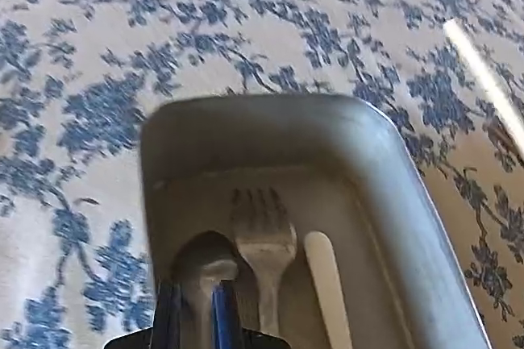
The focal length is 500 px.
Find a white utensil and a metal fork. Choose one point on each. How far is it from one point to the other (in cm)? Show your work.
White utensil: pixel (321, 259), depth ≈ 22.4 cm
Metal fork: pixel (259, 219), depth ≈ 23.5 cm
Offset in the image plane ≈ 3.4 cm
Depth offset = 23.5 − 22.4 = 1.1 cm
Total distance = √(offset in the image plane² + depth offset²) = √(3.4² + 1.1²) = 3.6 cm
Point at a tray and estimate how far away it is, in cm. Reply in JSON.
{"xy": [334, 157], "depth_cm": 26.0}
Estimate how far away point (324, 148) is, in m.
0.258
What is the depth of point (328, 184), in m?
0.264
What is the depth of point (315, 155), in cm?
26.1
